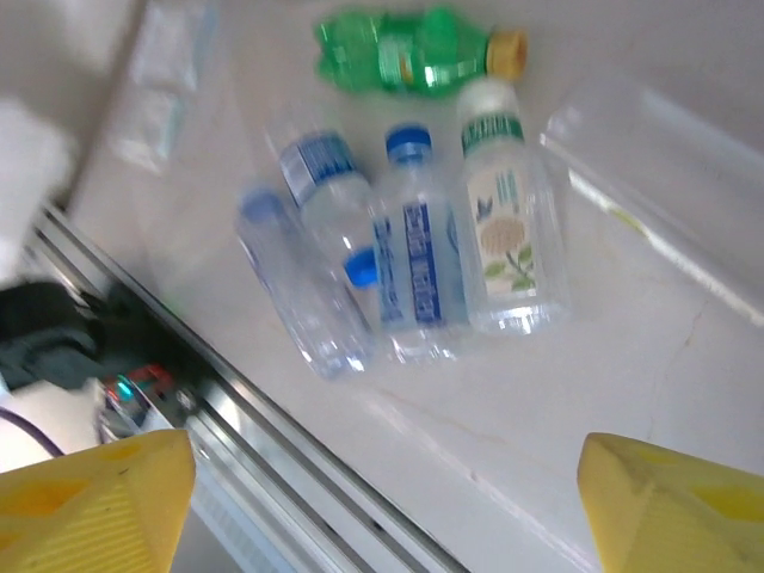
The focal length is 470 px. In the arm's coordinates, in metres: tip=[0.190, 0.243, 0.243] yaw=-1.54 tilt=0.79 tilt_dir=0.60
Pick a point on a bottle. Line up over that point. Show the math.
Bottle: at (427, 53)
Where the gripper would land: (558, 398)
Gap right in the image: about -0.060 m
Gap up in the image: about 0.222 m
Image right, in the arm's axes = (cos(yaw), sin(yaw)) = (cos(-1.54), sin(-1.54)) = (0.031, -1.000)
Image up, in the arm's axes = (-sin(yaw), cos(yaw)) = (1.000, 0.031)
Move = gap right * image right + gap up * image up = -0.060 * (0.031, -1.000) + 0.222 * (1.000, 0.031) = (0.220, 0.067) m
Goal = tip + move = (0.190, 0.243) + (0.220, 0.067) = (0.410, 0.310) m
Distance to move = sqrt(0.220^2 + 0.067^2) = 0.230 m
Lined up before moving (within 0.02 m)? 0.230 >= 0.02, so no
